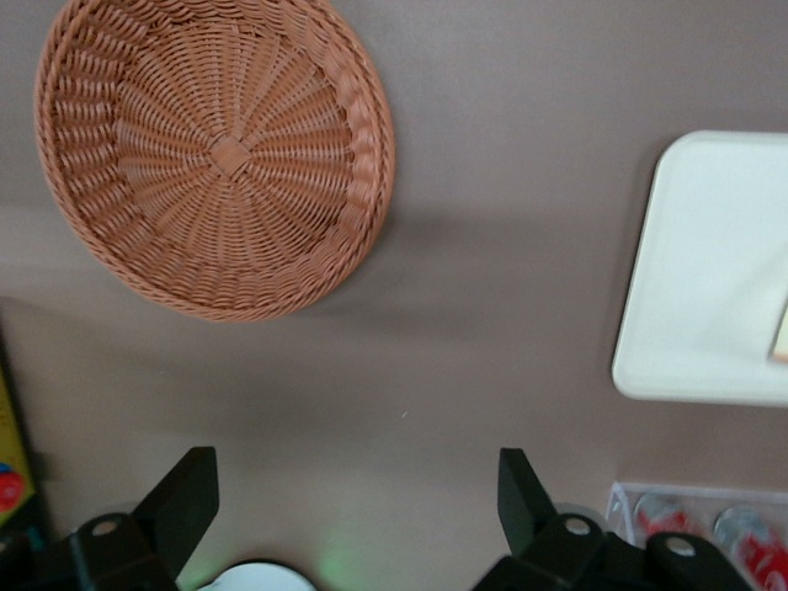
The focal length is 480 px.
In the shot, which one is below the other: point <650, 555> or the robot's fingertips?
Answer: Point <650, 555> appears below the robot's fingertips in the shot.
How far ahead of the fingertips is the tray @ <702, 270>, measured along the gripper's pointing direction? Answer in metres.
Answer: That'd be 0.307 metres.
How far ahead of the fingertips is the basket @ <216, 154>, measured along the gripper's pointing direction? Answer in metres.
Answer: That'd be 0.293 metres.
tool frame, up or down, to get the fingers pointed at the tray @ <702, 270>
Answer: Go up.
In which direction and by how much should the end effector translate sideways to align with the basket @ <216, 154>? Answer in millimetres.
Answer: For the basket @ <216, 154>: 149 millimetres left.
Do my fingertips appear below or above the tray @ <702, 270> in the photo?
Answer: In the photo, the fingertips are below the tray @ <702, 270>.
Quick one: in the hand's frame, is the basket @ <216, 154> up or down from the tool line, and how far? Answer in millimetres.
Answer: Shift 139 millimetres up.
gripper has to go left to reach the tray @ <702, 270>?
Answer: Nope.
